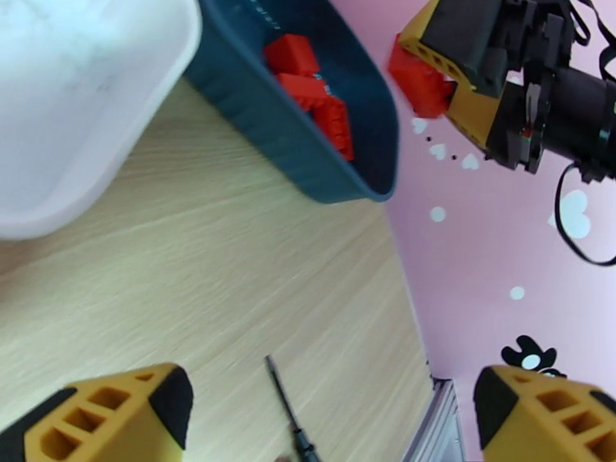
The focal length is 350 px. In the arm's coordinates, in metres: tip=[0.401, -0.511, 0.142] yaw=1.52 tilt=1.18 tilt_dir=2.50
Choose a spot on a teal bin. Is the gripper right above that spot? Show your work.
Teal bin: pixel (262, 120)
Where the gripper would land: (149, 359)
Gap right in the picture ≈ 0.034 m
Gap up in the picture ≈ 0.159 m
Picture right, in the arm's axes = (cos(yaw), sin(yaw)) = (cos(1.52), sin(1.52)) = (0.051, 0.999)
Picture up, in the arm's axes = (-sin(yaw), cos(yaw)) = (-0.999, 0.051)
Move = gap right · picture right + gap up · picture up = 0.034 · (0.051, 0.999) + 0.159 · (-0.999, 0.051) = (-0.157, 0.042) m
Target = tip + move = (0.401, -0.511) + (-0.157, 0.042) = (0.244, -0.469) m
Length of the move = √((-0.157)² + 0.042²) = 0.163 m
Lined up (within 0.02 m)? 0.163 ≥ 0.02, so no
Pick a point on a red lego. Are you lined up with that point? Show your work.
Red lego: pixel (414, 74)
Where the gripper would land: (149, 359)
Gap right in the picture ≈ 0.066 m
Gap up in the picture ≈ 0.172 m
Picture right, in the arm's axes = (cos(yaw), sin(yaw)) = (cos(1.52), sin(1.52)) = (0.051, 0.999)
Picture up, in the arm's axes = (-sin(yaw), cos(yaw)) = (-0.999, 0.051)
Move = gap right · picture right + gap up · picture up = 0.066 · (0.051, 0.999) + 0.172 · (-0.999, 0.051) = (-0.168, 0.075) m
Target = tip + move = (0.401, -0.511) + (-0.168, 0.075) = (0.233, -0.436) m
Length of the move = √((-0.168)² + 0.075²) = 0.184 m
Lined up (within 0.02 m)? 0.184 ≥ 0.02, so no
